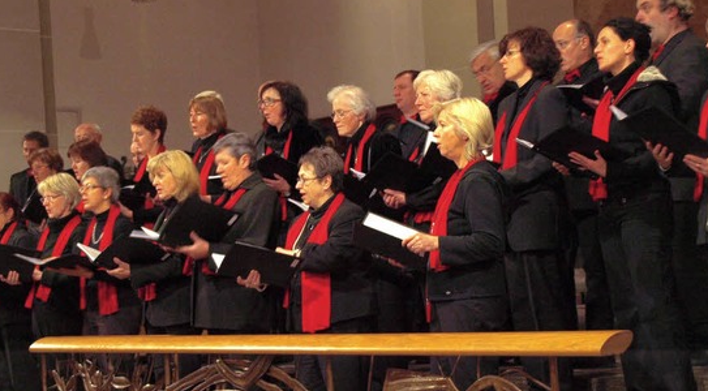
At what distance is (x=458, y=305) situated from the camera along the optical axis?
5.12m

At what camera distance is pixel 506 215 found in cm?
550

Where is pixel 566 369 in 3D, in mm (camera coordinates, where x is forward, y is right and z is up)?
(5386, 837, -686)

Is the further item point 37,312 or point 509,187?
point 37,312

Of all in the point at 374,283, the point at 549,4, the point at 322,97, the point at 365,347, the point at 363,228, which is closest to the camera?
the point at 365,347

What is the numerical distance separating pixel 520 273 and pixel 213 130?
6.99ft

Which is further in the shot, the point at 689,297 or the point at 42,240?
the point at 42,240

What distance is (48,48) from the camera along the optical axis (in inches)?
438

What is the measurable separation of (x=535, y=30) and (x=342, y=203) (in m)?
1.10

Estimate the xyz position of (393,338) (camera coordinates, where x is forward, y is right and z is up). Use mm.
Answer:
(4185, 120, -438)

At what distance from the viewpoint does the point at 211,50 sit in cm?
1274

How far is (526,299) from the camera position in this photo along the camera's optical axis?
5511 millimetres

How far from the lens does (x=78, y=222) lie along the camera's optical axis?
712 centimetres

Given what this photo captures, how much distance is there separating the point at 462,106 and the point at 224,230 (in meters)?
1.35

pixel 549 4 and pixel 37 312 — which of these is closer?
pixel 37 312

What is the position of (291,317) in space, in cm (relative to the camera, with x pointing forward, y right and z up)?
(597, -27, -53)

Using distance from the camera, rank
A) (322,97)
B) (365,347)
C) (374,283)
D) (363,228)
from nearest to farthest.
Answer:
(365,347)
(363,228)
(374,283)
(322,97)

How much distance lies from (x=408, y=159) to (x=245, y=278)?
102cm

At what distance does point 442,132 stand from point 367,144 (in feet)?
4.39

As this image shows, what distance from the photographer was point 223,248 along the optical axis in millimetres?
5945

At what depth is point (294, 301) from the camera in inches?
230

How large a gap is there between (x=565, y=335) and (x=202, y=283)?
2.65 meters

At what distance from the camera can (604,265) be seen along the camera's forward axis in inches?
224
